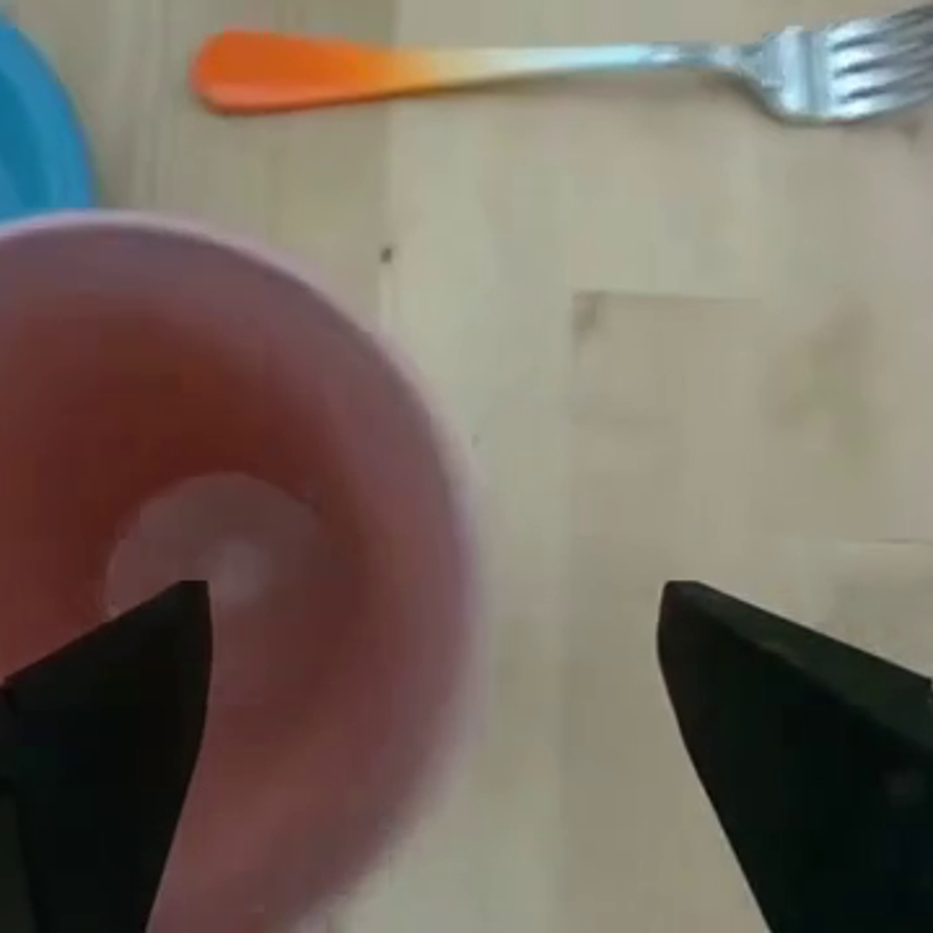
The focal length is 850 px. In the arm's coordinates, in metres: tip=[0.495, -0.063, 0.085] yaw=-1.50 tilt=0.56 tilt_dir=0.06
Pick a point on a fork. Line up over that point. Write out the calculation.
Fork: pixel (856, 68)
Going straight down, the gripper lands at: (396, 627)
Gap right in the image ≈ 0.113 m
Gap up in the image ≈ 0.132 m
Image right, in the arm's axes = (cos(yaw), sin(yaw)) = (cos(-1.50), sin(-1.50)) = (0.071, -0.997)
Image up, in the arm's axes = (-sin(yaw), cos(yaw)) = (0.997, 0.071)
Move = gap right × image right + gap up × image up = 0.113 × (0.071, -0.997) + 0.132 × (0.997, 0.071) = (0.140, -0.103) m
Goal = tip + move = (0.495, -0.063) + (0.140, -0.103) = (0.635, -0.166) m
Distance to move = √(0.140² + (-0.103)²) = 0.174 m
Lined up before the move (within 0.02 m)? 0.174 ≥ 0.02, so no
